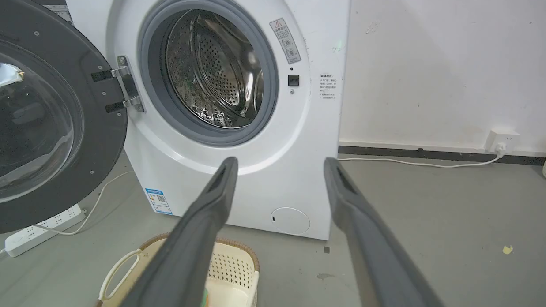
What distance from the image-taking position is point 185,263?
62mm

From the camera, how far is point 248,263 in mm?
493

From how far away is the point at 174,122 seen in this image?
0.560 meters

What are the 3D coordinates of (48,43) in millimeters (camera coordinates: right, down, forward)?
(-424, -209, 385)

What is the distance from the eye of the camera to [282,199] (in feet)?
1.895

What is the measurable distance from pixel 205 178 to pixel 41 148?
0.350 meters

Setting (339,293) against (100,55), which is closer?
(100,55)

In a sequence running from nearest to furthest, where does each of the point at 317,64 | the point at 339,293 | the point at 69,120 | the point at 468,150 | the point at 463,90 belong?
the point at 317,64 < the point at 69,120 < the point at 339,293 < the point at 463,90 < the point at 468,150

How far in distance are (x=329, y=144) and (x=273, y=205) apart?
0.800 ft

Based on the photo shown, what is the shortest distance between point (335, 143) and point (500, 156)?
87.8cm

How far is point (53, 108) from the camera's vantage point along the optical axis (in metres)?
0.406

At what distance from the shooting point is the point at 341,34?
35.2cm

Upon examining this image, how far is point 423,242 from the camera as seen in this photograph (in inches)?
24.54

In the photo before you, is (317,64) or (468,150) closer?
(317,64)

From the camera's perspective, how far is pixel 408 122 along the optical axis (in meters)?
0.911

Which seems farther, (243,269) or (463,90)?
(463,90)

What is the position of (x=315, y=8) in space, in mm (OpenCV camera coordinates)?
(69, -235, 342)

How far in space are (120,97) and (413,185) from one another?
39.53 inches

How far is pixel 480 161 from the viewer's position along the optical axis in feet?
2.946

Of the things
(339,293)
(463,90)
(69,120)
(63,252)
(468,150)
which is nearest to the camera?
(69,120)

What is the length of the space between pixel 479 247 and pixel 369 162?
0.486 meters

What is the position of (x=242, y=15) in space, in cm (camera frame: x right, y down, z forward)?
(-5.5, -25.1, 38.7)

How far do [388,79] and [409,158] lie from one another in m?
0.381
